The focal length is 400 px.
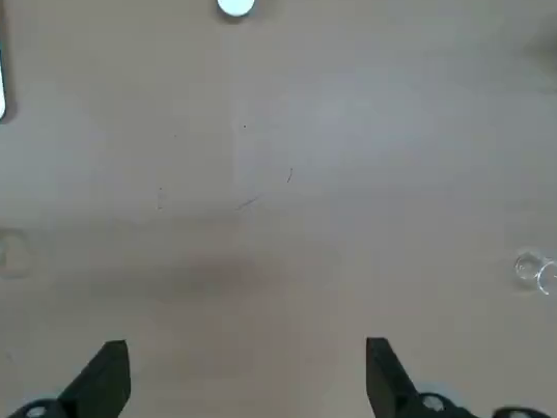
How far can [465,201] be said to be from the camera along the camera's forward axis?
1.970 ft

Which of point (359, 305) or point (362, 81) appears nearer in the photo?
point (362, 81)

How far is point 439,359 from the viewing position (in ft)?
2.06

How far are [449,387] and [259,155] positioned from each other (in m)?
0.47

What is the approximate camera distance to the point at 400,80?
0.58 metres

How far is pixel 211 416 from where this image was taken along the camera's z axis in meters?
0.64

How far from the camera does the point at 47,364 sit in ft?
2.07

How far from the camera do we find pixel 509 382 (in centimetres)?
63.4

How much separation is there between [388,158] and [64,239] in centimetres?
50.3

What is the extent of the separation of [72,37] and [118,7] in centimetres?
8.1

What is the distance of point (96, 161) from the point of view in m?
0.59

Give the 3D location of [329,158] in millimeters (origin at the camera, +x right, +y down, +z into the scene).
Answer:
(75, -75, 592)

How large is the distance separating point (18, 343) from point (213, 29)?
570 millimetres

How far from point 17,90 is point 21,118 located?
4.1cm

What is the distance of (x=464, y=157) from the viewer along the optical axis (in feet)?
1.94

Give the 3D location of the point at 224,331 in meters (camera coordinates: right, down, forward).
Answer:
(-0.083, 0.189, 0.623)

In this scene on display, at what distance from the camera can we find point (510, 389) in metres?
0.64

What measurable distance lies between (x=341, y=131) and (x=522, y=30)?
295 millimetres

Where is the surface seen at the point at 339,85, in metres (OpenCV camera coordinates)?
(0.089, -0.179, 0.580)
